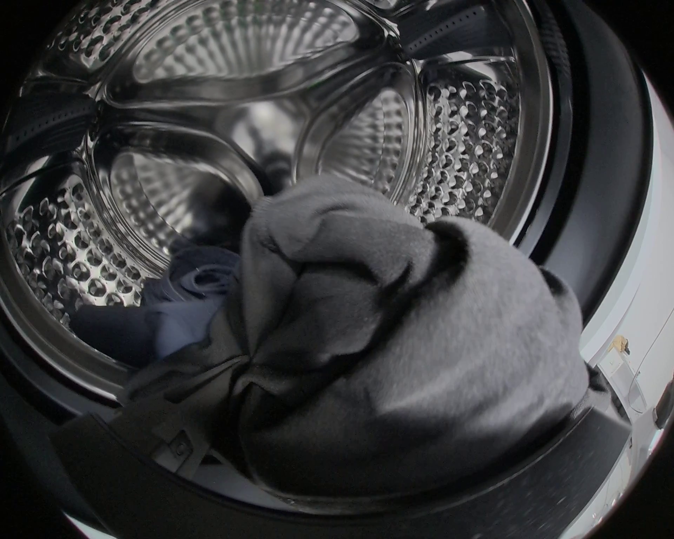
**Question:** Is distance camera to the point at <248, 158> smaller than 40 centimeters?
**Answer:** Yes.

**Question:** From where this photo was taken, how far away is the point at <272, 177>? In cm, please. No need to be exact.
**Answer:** 20 centimeters.

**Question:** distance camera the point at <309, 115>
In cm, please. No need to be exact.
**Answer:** 17 centimeters.

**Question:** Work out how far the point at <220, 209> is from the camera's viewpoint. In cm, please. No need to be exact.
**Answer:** 22 centimeters.

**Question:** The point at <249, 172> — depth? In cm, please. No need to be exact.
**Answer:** 19 centimeters.

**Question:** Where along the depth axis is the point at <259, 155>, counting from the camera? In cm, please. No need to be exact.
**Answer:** 18 centimeters.

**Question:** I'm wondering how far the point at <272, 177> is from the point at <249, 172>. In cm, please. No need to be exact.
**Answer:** 3 centimeters.

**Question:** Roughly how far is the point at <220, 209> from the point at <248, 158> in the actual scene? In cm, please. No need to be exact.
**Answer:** 8 centimeters.

